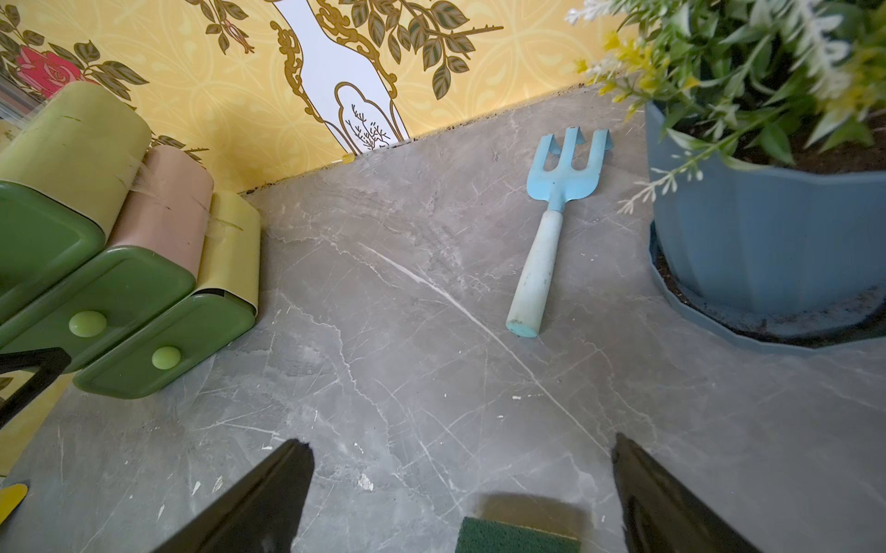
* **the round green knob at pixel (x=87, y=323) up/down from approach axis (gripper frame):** 81 mm down.
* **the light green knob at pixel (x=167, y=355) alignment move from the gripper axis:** 325 mm left, then 142 mm down.
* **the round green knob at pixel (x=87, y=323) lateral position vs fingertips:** 351 mm left.
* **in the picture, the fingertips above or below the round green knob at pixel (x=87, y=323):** Below.
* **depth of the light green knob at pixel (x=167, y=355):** 352 mm.
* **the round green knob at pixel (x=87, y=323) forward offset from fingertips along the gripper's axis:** 182 mm.
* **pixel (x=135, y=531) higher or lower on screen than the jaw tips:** Lower.
